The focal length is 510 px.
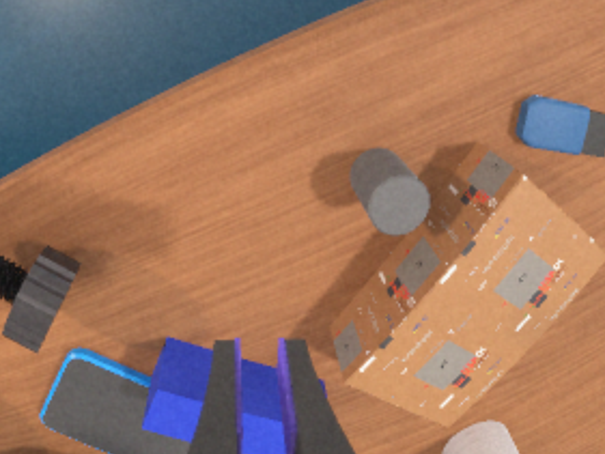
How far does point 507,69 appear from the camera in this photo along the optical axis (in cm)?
21.6

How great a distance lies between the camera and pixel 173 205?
0.741 ft

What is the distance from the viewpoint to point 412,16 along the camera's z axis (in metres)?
0.201

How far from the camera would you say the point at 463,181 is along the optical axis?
0.735ft

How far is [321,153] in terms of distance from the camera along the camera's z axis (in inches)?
8.80

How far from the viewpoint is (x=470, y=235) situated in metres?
0.202

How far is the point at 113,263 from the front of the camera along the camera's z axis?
23.5 cm

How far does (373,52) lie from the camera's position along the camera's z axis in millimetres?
207
